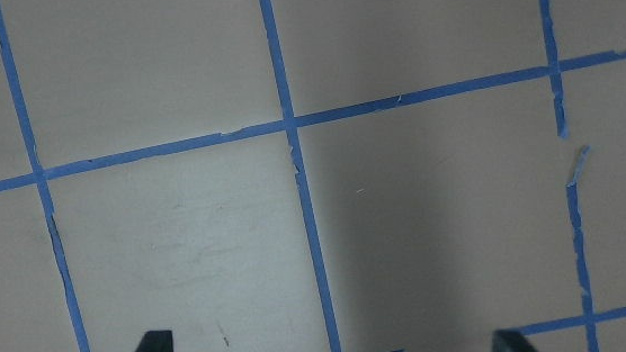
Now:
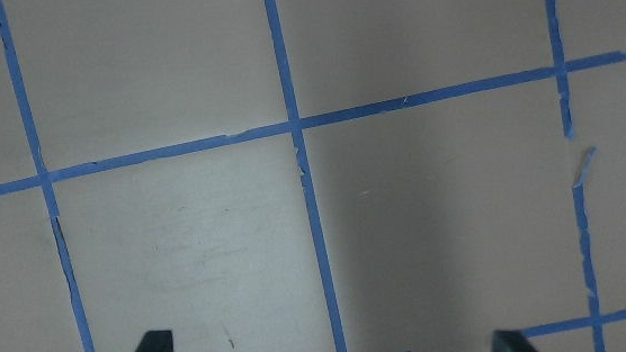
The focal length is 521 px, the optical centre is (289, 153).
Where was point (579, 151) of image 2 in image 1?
[572, 150]
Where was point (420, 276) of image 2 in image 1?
[414, 274]
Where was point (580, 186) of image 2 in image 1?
[573, 185]
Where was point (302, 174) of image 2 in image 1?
[296, 173]
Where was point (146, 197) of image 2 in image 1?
[141, 195]
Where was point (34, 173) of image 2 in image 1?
[29, 171]
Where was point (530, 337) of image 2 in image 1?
[527, 337]
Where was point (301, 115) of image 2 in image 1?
[295, 113]
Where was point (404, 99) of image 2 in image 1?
[398, 98]
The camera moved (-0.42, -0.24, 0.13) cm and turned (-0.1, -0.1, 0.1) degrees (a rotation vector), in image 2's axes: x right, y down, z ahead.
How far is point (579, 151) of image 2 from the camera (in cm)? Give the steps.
Match in image 1: (572, 150)
Lens distortion: small
Without the rotation = (572, 150) rotated by (0.1, 0.1, -0.1) degrees = (573, 149)
Disparity in x = 573 - 579 = -6 px, too small to triangulate
Depth by eye ~ 47.4 cm
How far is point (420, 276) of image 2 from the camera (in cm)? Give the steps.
Match in image 1: (414, 274)
Lens distortion: small
Without the rotation = (414, 274) rotated by (0.1, 0.1, -0.1) degrees = (415, 273)
Disparity in x = 415 - 420 = -5 px, too small to triangulate
Depth by eye ~ 49.4 cm
